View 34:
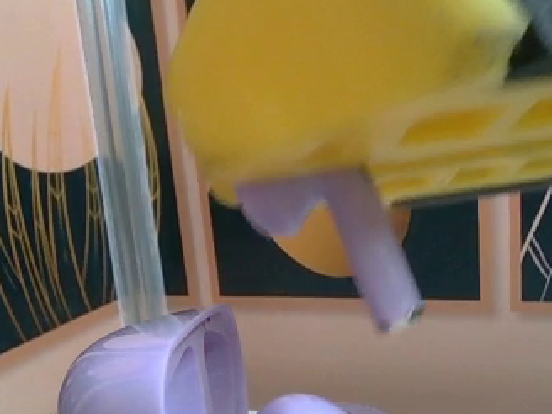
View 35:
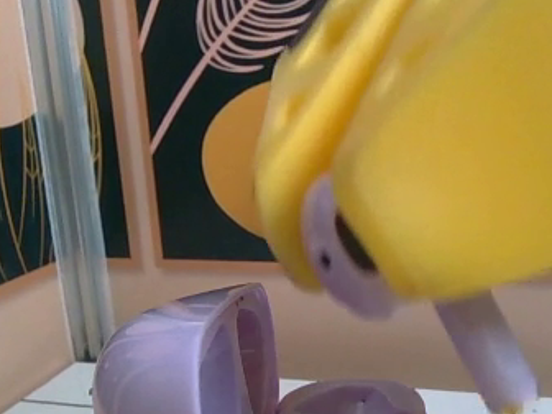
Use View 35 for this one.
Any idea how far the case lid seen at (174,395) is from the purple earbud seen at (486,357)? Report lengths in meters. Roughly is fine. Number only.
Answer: 0.03
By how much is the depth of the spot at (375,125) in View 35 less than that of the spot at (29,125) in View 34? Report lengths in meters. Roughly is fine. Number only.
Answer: 0.65
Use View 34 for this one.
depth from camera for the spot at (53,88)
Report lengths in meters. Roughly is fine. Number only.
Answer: 0.74
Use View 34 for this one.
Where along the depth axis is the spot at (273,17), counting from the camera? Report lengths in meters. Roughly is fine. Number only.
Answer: 0.07
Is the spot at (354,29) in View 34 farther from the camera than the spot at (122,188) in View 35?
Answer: No
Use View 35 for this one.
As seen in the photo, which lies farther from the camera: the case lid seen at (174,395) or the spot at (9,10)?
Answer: spot at (9,10)
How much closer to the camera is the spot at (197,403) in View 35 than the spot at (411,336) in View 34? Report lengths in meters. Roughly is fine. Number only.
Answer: 0.65
